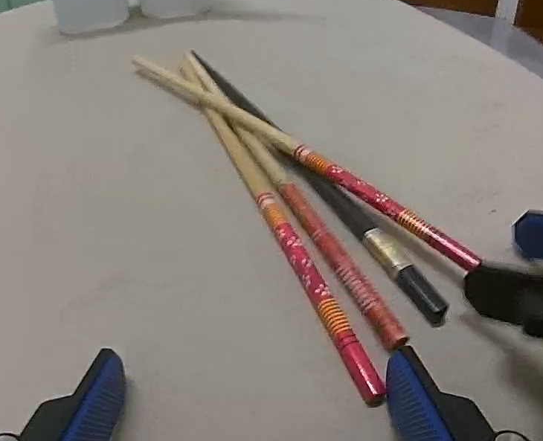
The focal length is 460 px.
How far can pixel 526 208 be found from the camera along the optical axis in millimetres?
185

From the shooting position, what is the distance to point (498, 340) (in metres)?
0.133

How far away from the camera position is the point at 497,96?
10.78 inches

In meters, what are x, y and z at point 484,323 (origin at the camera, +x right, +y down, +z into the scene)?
(0.071, 0.034, 0.138)

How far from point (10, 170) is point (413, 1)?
2.627 m

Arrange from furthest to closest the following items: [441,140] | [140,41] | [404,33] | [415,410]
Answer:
[404,33] → [140,41] → [441,140] → [415,410]

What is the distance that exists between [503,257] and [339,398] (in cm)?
9.1

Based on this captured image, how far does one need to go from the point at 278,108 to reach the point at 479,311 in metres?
0.153

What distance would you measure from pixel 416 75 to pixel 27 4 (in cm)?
195.3

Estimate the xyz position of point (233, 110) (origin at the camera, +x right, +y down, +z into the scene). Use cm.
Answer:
(-1.8, -5.3, 21.5)

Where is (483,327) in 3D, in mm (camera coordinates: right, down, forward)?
(70, 35, 137)

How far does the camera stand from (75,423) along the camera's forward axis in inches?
3.19

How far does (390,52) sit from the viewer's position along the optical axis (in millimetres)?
313

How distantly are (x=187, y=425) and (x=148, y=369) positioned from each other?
0.021m

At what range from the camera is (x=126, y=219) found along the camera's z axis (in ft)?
0.555

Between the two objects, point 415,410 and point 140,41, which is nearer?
point 415,410

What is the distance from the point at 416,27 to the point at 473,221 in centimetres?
26.3

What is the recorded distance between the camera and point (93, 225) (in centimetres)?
16.6

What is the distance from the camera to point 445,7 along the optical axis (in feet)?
7.677

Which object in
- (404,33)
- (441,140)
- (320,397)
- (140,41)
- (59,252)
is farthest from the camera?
(404,33)

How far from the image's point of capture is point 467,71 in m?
0.302

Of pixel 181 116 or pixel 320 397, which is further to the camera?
pixel 181 116
